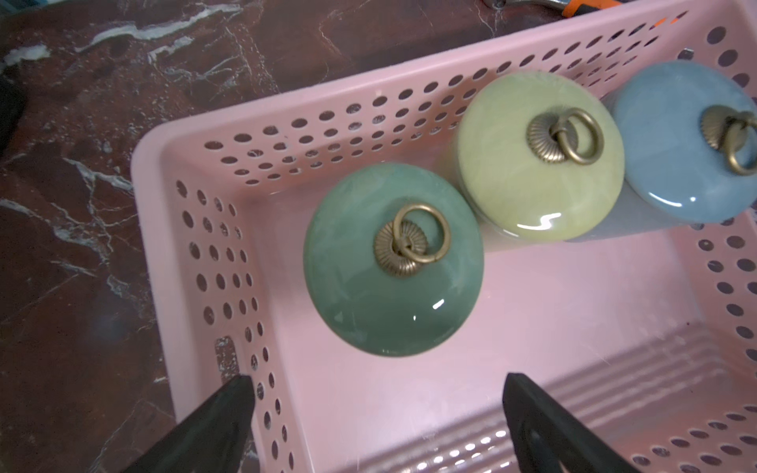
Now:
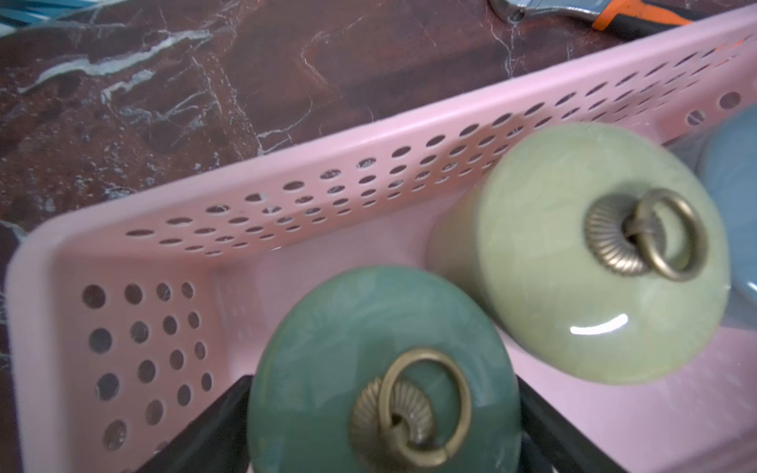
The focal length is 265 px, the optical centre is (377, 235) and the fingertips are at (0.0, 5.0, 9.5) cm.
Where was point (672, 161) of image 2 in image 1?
[585, 92]
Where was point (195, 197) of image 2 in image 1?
[256, 116]
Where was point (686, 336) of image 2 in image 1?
[592, 206]
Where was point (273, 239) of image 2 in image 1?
[299, 175]
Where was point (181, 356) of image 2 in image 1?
[232, 254]
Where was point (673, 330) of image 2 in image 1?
[581, 199]
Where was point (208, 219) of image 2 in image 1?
[260, 141]
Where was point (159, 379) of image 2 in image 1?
[221, 262]
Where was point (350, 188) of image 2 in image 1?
[365, 126]
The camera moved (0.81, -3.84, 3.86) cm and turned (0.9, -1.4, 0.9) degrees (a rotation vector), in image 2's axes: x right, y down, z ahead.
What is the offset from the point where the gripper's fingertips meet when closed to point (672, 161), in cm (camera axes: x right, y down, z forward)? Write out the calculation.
In image 1: (585, 92)
Lens distortion: small
Without the rotation = (585, 92) rotated by (-0.9, 1.4, -0.9) degrees = (592, 91)
Parallax in x = 592 - 672 = -80 px
Pixels from centre = 592 - 377 = 215 px
Depth = (focal length * move right - pixels from centre * move ahead) / parallax = (265 * 0.81 - 215 * 3.86) / (-80) = (214.65 - 829.9) / (-80) = -615.25 / (-80) = 7.7 cm
Right of the camera ~ 8.6 cm
Down from the camera ~ -2.0 cm
Offset = (right, down, depth) - fingertips = (8.6, -2.0, 7.7) - (0.0, 5.0, 9.5) = (8.6, -7.0, -1.8) cm
Between the fingers? no
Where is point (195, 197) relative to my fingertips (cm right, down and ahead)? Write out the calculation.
In image 1: (256, 116)
Lens distortion: small, but non-square pixels can throw off triangulation
Estimated depth ~ 8.9 cm
Right of the camera = (x - centre x) * depth / focal length = (195 - 377) * 8.9 / 265 = -6.1 cm
Down from the camera = (y - centre y) * depth / focal length = (197 - 235) * 8.9 / 265 = -1.3 cm
Offset = (right, down, depth) - fingertips = (-6.1, -1.3, 8.9) - (0.0, 5.0, 9.5) = (-6.1, -6.3, -0.6) cm
Between the fingers? no
